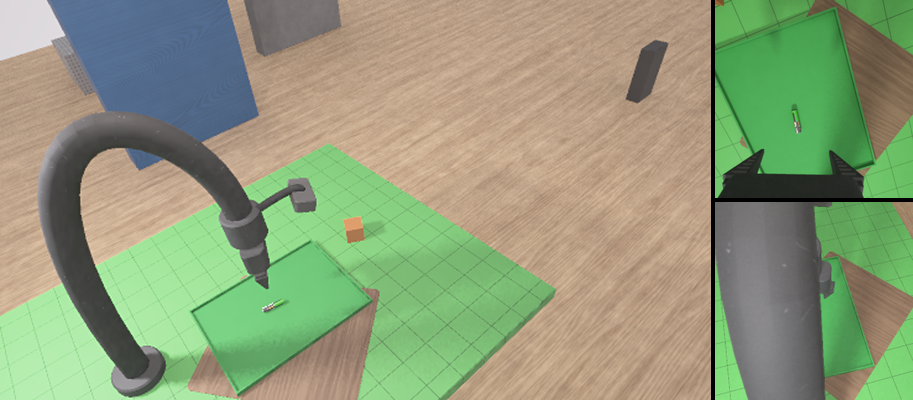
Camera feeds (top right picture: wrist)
the surface at [861, 86] z distance from camera: 26.4 cm
the tray at pixel [802, 83] depth: 25.0 cm
camera depth of the battery at pixel [796, 120]: 25.5 cm
the tray at pixel [802, 83] / the battery at pixel [796, 120] distance: 6.7 cm
the surface at [725, 164] distance from viewpoint: 27.9 cm
the surface at [772, 21] range from camera: 22.8 cm
camera range to the surface at [864, 57]: 25.2 cm
camera-to-surface at [824, 70] distance: 24.9 cm
